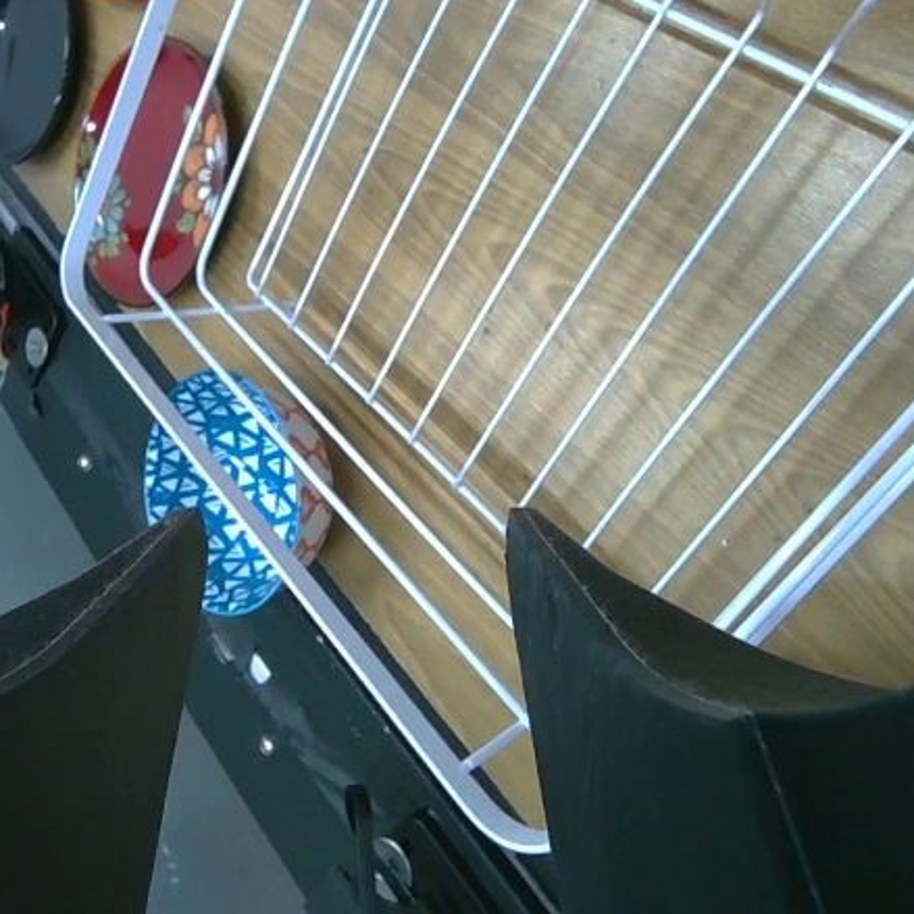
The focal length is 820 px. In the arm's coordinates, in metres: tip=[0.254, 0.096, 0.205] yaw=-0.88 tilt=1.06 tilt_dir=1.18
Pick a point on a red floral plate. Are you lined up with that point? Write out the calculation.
Red floral plate: pixel (180, 71)
Where the gripper would land if lowered straight down: (711, 470)
Offset right in the picture ≈ -0.295 m
Offset up in the picture ≈ 0.224 m
Picture right, in the arm's axes = (cos(yaw), sin(yaw)) = (cos(-0.88), sin(-0.88)) = (0.637, -0.771)
Picture up, in the arm's axes = (-sin(yaw), cos(yaw)) = (0.771, 0.637)
Move = offset right * picture right + offset up * picture up = -0.295 * (0.637, -0.771) + 0.224 * (0.771, 0.637) = (-0.015, 0.370) m
Goal = tip + move = (0.254, 0.096) + (-0.015, 0.370) = (0.239, 0.466) m
Length of the move = sqrt((-0.015)^2 + 0.370^2) = 0.370 m
Lined up (within 0.02 m)? 0.370 >= 0.02, so no
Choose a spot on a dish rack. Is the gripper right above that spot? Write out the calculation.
Dish rack: pixel (642, 7)
Where the gripper would land if lowered straight down: (711, 470)
Offset right in the picture ≈ -0.022 m
Offset up in the picture ≈ 0.175 m
Picture right, in the arm's axes = (cos(yaw), sin(yaw)) = (cos(-0.88), sin(-0.88)) = (0.637, -0.771)
Picture up, in the arm's axes = (-sin(yaw), cos(yaw)) = (0.771, 0.637)
Move = offset right * picture right + offset up * picture up = -0.022 * (0.637, -0.771) + 0.175 * (0.771, 0.637) = (0.121, 0.128) m
Goal = tip + move = (0.254, 0.096) + (0.121, 0.128) = (0.375, 0.224) m
Length of the move = sqrt(0.121^2 + 0.128^2) = 0.176 m
Lined up (within 0.02 m)? 0.176 >= 0.02, so no
